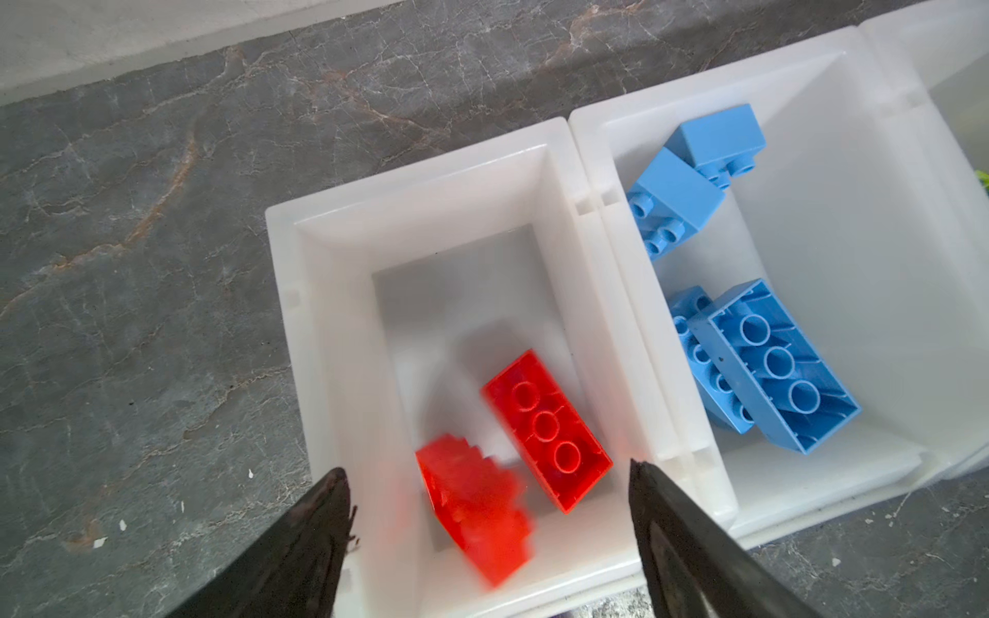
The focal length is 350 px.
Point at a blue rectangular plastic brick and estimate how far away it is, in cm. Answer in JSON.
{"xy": [795, 397], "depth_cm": 15.0}
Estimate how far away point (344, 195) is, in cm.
13.1
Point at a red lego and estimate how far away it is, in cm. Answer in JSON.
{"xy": [564, 456], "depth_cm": 16.5}
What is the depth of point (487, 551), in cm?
14.3
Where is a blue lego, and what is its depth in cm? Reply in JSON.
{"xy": [719, 140], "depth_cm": 14.4}
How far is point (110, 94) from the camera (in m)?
0.232
